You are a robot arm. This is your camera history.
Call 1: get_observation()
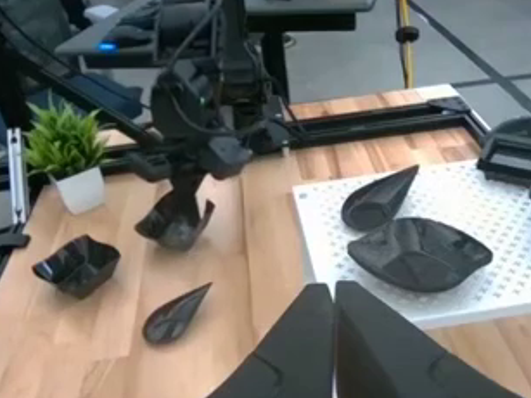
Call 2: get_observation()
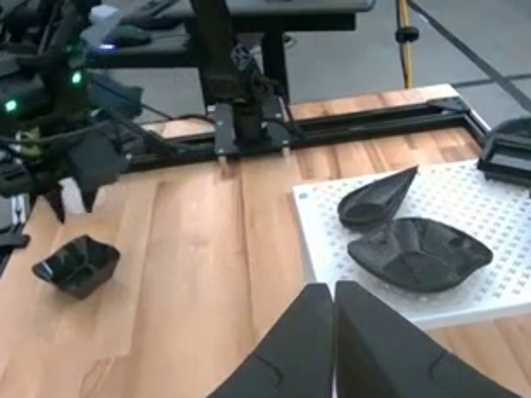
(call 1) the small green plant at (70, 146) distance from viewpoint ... 31.0 in
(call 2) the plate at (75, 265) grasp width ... 3.1 in
